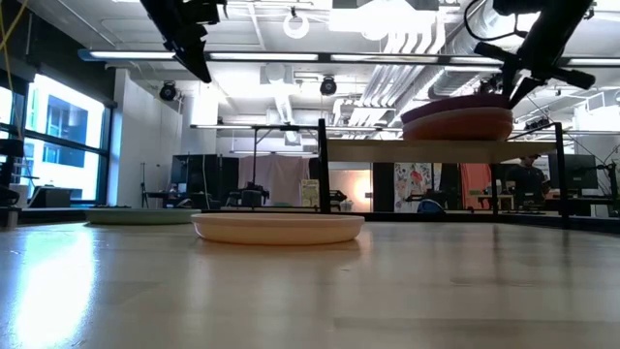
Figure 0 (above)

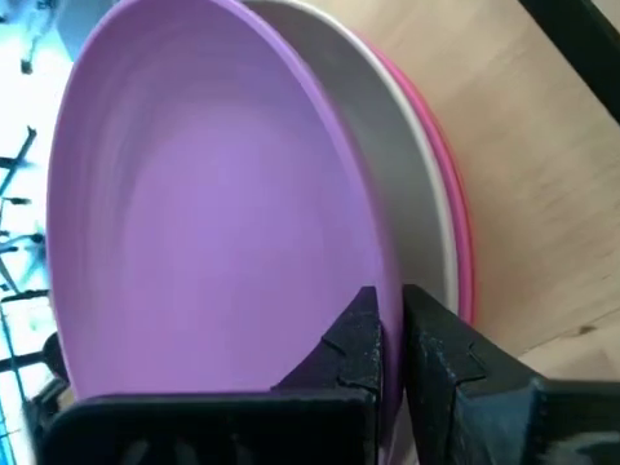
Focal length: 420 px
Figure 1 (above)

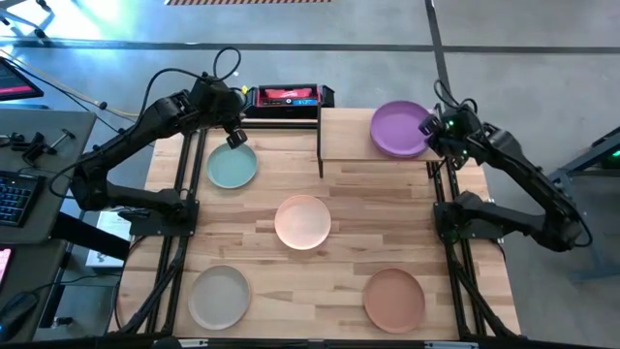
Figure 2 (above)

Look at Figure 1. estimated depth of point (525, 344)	6 inches
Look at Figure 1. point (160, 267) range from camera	7 inches
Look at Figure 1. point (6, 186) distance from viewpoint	125 inches
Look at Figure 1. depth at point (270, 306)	6 inches
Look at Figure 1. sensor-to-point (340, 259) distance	5 inches
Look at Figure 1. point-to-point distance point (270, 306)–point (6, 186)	147 inches
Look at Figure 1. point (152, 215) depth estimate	7 inches
